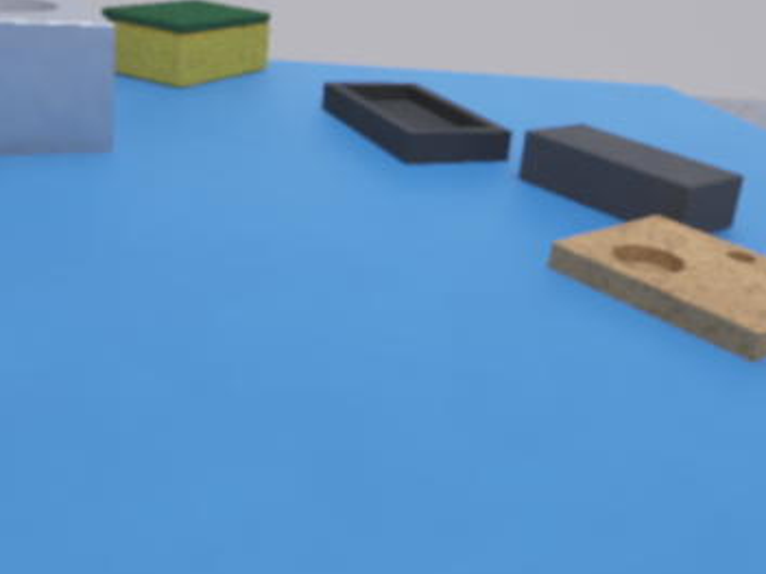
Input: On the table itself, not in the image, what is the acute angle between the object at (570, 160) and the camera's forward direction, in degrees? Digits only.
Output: 43
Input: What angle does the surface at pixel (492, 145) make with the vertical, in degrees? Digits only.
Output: 0
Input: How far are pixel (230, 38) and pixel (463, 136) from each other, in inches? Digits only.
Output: 7
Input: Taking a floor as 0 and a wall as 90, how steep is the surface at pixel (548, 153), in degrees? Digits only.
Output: 89
